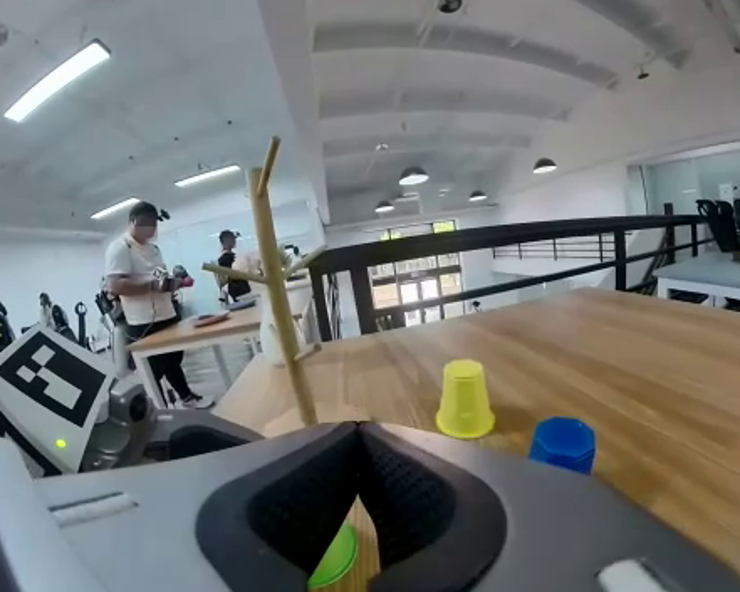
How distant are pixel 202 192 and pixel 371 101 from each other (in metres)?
3.848

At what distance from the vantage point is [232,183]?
4.600 meters

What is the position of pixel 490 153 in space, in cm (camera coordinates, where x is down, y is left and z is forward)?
(-404.8, -347.4, 631.3)

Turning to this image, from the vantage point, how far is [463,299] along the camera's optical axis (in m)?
0.952

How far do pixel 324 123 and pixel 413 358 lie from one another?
4967 millimetres

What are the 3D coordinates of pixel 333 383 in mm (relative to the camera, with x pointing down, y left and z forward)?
(166, 69, 465)

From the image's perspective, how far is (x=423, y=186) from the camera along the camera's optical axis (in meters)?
6.975

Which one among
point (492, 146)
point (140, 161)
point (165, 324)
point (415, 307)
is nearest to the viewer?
point (415, 307)

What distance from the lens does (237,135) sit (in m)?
3.920

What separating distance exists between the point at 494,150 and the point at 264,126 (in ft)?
19.316

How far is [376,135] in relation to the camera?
4.895 metres

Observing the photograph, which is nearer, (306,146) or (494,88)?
(306,146)

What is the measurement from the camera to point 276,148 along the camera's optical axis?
205 mm

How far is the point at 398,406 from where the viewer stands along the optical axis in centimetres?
36.2

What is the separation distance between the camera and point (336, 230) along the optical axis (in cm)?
720.7

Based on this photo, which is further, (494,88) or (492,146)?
(492,146)

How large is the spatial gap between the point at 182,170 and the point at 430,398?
6263 millimetres

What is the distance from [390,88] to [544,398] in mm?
4925

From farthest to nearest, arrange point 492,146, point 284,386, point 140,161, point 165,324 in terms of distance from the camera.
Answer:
point 492,146, point 140,161, point 165,324, point 284,386

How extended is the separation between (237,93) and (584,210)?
713.0 centimetres

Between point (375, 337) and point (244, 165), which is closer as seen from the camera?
point (375, 337)

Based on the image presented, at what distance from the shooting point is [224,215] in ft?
15.509

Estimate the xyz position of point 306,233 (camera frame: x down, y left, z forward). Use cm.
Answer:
(-139.0, 142.0, 545.3)
